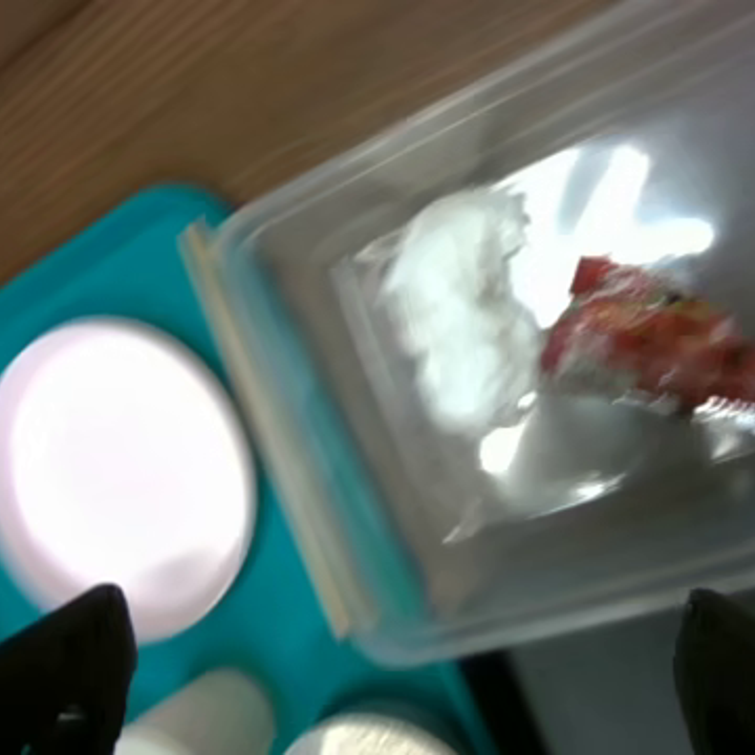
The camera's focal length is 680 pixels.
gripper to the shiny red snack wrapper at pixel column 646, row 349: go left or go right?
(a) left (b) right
(b)
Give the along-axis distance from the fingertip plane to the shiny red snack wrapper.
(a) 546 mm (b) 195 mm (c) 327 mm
(b)
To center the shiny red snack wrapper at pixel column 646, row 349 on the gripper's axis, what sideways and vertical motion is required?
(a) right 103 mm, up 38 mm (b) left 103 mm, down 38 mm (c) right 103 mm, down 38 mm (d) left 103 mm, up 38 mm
(c)
